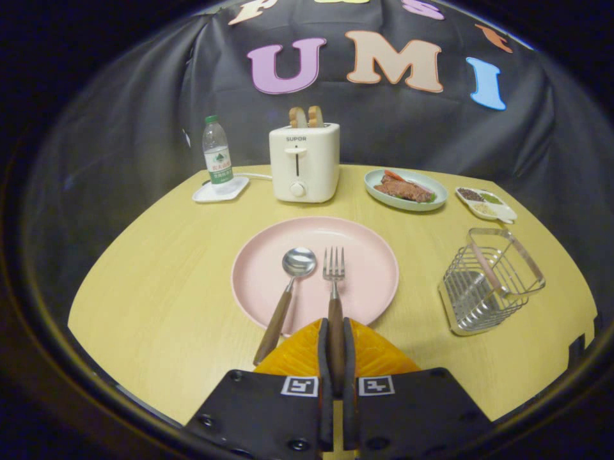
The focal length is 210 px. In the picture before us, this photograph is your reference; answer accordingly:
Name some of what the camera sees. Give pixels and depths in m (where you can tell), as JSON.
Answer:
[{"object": "white toaster", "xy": [304, 163], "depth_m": 0.361}, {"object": "pink plate", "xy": [366, 255], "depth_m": 0.280}, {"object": "fork", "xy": [334, 281]}, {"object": "wire cutlery holder", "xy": [490, 281]}, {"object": "small divided condiment dish", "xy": [486, 203], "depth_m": 0.380}, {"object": "water bottle", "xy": [217, 153]}]

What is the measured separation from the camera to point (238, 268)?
25.4 centimetres

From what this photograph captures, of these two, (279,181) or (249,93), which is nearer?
(279,181)

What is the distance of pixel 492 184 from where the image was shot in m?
0.53

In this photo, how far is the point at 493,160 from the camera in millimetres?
531

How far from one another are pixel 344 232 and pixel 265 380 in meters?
0.28

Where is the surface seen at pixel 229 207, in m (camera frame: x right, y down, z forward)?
(-0.172, -0.058, 0.442)

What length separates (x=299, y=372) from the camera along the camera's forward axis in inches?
2.90

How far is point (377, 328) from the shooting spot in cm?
19.0

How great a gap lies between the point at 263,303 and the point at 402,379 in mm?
193

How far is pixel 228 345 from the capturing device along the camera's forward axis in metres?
0.18

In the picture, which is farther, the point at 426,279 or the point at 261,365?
the point at 426,279

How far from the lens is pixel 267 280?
0.26 m

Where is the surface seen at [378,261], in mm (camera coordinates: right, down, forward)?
(95, 49, 266)

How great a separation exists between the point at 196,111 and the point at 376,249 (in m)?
0.90

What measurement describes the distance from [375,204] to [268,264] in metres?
0.27

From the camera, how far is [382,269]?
25.2 centimetres

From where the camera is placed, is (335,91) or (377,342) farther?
(335,91)
